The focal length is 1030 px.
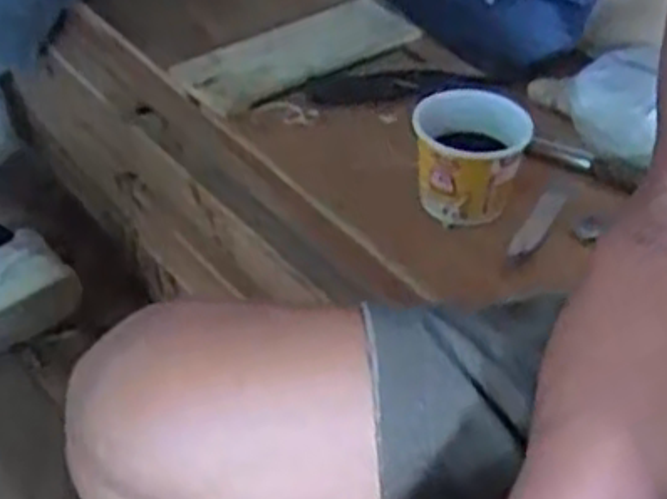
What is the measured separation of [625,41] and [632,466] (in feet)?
1.961

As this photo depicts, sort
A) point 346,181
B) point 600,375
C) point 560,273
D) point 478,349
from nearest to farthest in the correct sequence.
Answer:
point 600,375 → point 478,349 → point 560,273 → point 346,181

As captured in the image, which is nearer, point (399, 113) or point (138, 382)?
point (138, 382)

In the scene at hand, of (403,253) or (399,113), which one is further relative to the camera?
(399,113)

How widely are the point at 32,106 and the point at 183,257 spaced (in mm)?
309

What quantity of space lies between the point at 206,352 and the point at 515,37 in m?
0.579

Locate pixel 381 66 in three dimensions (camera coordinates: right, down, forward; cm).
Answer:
(4.6, -17.6, 98.3)

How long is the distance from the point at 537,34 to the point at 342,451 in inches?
22.94

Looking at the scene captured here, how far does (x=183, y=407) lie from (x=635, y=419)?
0.198m

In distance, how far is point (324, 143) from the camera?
91.9 cm

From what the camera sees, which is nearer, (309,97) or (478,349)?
(478,349)

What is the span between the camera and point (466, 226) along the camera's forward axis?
32.59 inches

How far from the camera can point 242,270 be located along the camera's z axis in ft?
2.973

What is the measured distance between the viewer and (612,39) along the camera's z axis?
936 mm

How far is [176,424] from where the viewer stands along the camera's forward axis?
1.543 ft

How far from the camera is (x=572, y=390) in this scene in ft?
1.462

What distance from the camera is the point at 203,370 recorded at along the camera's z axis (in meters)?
0.481

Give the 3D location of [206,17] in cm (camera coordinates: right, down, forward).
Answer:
(-13.4, -24.7, 109.8)

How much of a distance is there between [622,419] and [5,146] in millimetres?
967

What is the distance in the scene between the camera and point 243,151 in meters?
0.915

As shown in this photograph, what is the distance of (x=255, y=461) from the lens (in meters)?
0.477

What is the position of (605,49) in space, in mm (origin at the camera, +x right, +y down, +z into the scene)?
(251, -184, 928)

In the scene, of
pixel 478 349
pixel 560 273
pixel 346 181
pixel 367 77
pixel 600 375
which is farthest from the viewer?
pixel 367 77
